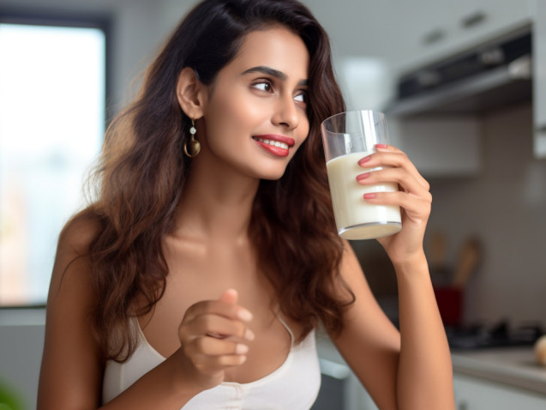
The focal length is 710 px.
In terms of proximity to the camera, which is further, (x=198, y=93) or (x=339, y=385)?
(x=339, y=385)

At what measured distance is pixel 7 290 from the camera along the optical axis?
4260mm

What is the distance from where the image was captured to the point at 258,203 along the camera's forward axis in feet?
5.03

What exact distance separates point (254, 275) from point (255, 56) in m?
0.46

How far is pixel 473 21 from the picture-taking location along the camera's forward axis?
2.24 m

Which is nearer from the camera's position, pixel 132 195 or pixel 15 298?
pixel 132 195

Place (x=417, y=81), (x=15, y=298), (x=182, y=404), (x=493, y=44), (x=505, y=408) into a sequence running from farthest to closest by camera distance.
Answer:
1. (x=15, y=298)
2. (x=417, y=81)
3. (x=493, y=44)
4. (x=505, y=408)
5. (x=182, y=404)

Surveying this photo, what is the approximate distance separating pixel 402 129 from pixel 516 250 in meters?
0.66

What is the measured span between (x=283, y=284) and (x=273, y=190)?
203 millimetres

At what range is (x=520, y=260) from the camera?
8.70ft

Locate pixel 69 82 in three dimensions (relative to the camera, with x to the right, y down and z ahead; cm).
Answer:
(-123, -74, 429)

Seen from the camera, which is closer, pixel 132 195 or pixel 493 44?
pixel 132 195

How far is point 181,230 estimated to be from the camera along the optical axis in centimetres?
145

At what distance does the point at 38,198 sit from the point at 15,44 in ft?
3.04

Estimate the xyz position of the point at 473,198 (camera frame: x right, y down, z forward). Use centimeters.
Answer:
(86, -3, 299)

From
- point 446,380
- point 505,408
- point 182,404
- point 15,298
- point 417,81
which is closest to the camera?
point 182,404

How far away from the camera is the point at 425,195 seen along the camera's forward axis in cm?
106

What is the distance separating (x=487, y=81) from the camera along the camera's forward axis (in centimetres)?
213

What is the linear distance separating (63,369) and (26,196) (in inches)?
129

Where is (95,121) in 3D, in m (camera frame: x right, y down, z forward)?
(-1.08, -0.51, 4.32)

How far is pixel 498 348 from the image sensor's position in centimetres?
212

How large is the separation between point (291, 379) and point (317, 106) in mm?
523

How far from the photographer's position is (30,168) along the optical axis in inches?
167
